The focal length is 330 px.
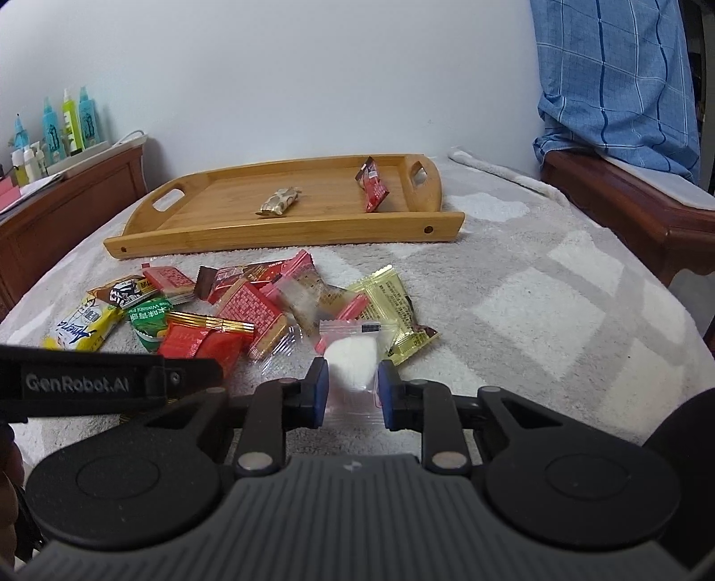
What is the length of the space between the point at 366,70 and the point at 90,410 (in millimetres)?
727

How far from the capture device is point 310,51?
0.581 m

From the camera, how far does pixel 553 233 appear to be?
0.306 metres

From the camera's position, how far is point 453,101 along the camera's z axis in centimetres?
61.9

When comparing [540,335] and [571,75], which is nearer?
[540,335]

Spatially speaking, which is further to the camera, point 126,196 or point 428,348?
point 126,196

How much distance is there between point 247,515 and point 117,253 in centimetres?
37.2

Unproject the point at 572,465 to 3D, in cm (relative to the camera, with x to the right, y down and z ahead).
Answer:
(4.2, 3.5, 4.7)

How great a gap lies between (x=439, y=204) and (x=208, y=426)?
0.895 ft

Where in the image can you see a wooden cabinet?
(67, 201)

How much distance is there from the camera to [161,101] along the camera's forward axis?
645mm

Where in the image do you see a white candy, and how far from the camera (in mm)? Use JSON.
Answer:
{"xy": [351, 362], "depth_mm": 144}

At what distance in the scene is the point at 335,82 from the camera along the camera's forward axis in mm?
620

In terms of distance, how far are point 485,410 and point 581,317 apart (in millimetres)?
187

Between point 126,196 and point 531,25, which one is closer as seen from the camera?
point 531,25

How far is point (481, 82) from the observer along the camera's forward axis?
584 mm

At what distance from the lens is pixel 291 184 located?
0.434 meters

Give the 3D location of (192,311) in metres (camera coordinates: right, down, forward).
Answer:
(-0.125, 0.021, 0.237)

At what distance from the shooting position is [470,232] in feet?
0.992
